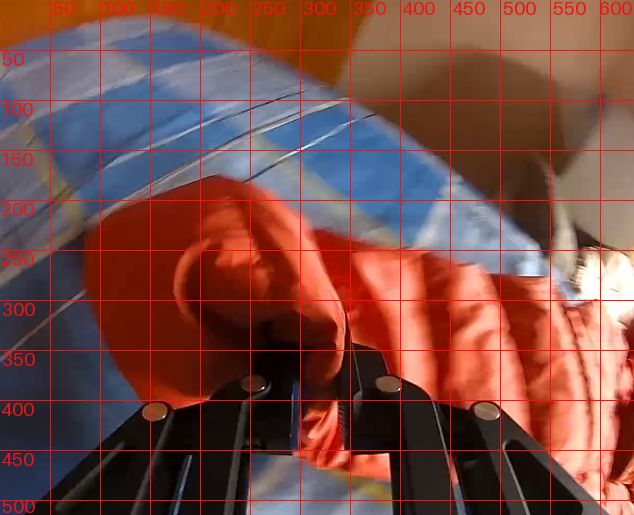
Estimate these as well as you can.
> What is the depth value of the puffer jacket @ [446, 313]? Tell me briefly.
Approximately 17.6 centimetres.
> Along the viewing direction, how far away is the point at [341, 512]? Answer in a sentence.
It's 10.9 centimetres away.
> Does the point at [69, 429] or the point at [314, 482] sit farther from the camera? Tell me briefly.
the point at [314, 482]
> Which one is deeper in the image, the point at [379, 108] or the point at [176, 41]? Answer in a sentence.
That's the point at [379, 108].
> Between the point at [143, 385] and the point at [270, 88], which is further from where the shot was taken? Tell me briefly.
The point at [270, 88].
